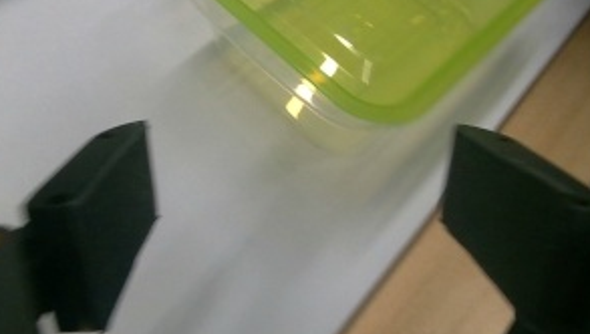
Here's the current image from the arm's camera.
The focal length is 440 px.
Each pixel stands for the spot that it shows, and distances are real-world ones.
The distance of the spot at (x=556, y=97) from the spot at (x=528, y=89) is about 1.7 centimeters.
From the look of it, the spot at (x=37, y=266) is 7.4 centimeters from the camera.
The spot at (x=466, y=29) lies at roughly 24.1 centimeters from the camera.
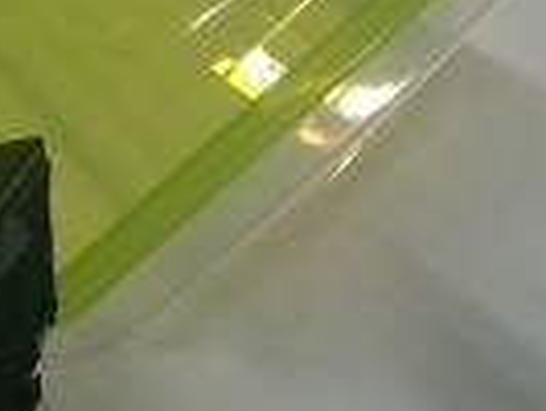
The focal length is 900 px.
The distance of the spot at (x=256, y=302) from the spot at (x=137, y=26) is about 7.1 centimeters.
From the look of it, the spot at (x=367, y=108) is 17.4 centimeters from the camera.
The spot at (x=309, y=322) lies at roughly 16.1 centimeters from the camera.
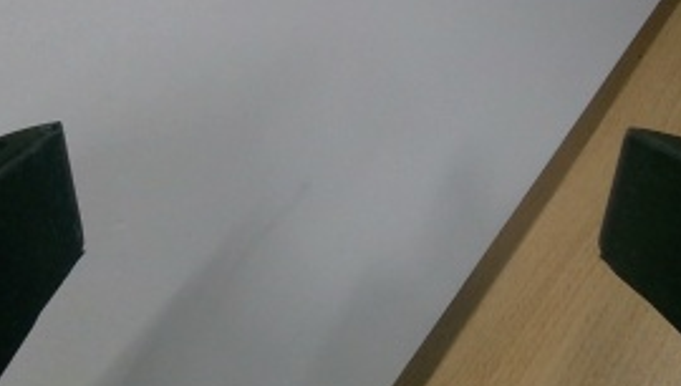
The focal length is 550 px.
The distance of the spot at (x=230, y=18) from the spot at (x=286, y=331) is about 10.1 centimeters.
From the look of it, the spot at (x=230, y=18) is 17.1 centimeters from the camera.
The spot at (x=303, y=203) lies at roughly 14.1 centimeters from the camera.
